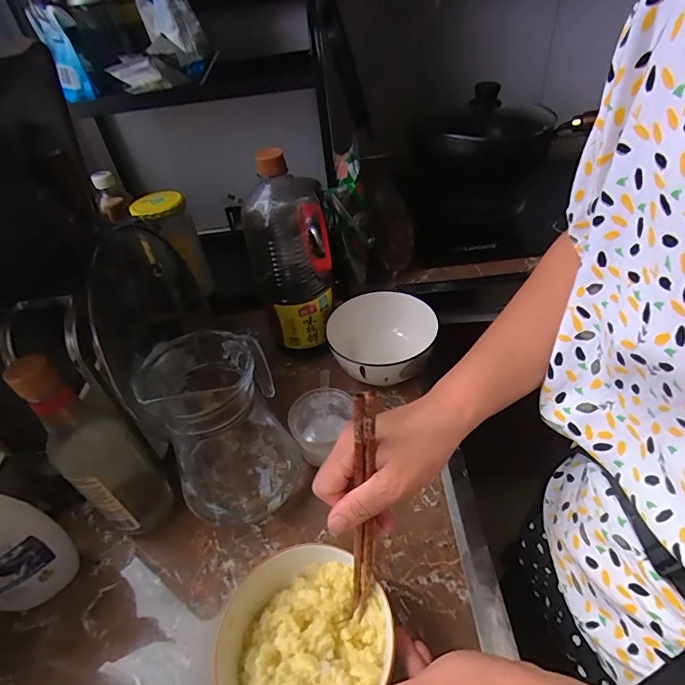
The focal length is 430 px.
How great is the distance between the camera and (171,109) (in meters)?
0.609

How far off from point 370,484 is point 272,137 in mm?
687

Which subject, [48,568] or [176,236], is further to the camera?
[176,236]

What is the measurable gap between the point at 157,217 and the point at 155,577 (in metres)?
0.479

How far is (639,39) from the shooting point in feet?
0.677

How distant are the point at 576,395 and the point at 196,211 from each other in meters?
0.803

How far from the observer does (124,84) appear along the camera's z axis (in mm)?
591

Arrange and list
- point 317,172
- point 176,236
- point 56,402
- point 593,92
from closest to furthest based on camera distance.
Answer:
point 56,402, point 176,236, point 317,172, point 593,92

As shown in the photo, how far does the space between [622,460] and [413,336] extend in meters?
0.347

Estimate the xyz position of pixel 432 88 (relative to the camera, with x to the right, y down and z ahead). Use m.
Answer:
(0.208, -0.584, 0.989)

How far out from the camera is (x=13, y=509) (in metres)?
0.387

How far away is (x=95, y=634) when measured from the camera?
418 millimetres

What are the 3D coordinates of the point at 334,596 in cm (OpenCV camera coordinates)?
(-0.7, 21.8, 36.9)

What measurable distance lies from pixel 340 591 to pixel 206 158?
28.00 inches

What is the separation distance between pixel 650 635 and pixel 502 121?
85.2 centimetres

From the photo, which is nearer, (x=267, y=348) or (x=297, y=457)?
(x=297, y=457)

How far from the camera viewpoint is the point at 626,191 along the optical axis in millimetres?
229

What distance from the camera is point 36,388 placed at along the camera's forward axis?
1.146 ft

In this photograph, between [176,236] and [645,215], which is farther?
[176,236]

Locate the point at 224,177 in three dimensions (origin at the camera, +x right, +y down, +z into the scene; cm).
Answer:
(-22.8, -31.8, 83.2)

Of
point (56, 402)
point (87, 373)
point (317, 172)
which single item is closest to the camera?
point (56, 402)

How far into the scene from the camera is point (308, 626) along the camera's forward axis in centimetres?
36.7

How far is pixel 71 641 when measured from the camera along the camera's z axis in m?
0.415
